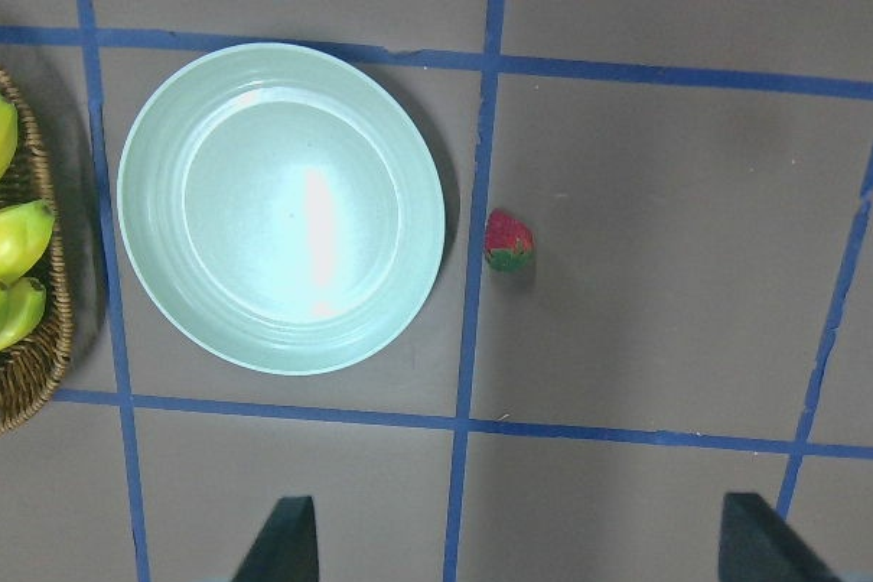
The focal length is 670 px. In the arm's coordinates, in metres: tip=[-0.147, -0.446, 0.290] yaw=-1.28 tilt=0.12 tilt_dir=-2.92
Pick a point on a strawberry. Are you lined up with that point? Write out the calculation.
Strawberry: pixel (510, 239)
Where the gripper would land: (500, 270)
Gap right in the picture ≈ 0.006 m
Gap up in the picture ≈ 0.019 m
Picture right, in the arm's axes = (cos(yaw), sin(yaw)) = (cos(-1.28), sin(-1.28)) = (0.287, -0.958)
Picture up, in the arm's axes = (-sin(yaw), cos(yaw)) = (0.958, 0.287)
Move = gap right × picture right + gap up × picture up = 0.006 × (0.287, -0.958) + 0.019 × (0.958, 0.287) = (0.020, 0.000) m
Target = tip + move = (-0.147, -0.446) + (0.020, 0.000) = (-0.127, -0.446) m
Distance to move = √(0.020² + 0.000²) = 0.02000 m
Lined up (within 0.02 m)? 0.02000 ≥ 0.02, so no
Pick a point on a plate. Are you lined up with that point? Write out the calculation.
Plate: pixel (282, 208)
Where the gripper would land: (500, 270)
Gap right in the picture ≈ -0.135 m
Gap up in the picture ≈ 0.036 m
Picture right, in the arm's axes = (cos(yaw), sin(yaw)) = (cos(-1.28), sin(-1.28)) = (0.287, -0.958)
Picture up, in the arm's axes = (-sin(yaw), cos(yaw)) = (0.958, 0.287)
Move = gap right × picture right + gap up × picture up = -0.135 × (0.287, -0.958) + 0.036 × (0.958, 0.287) = (-0.004, 0.140) m
Target = tip + move = (-0.147, -0.446) + (-0.004, 0.140) = (-0.151, -0.306) m
Distance to move = √((-0.004)² + 0.140²) = 0.140 m
Lined up (within 0.02 m)? 0.140 ≥ 0.02, so no
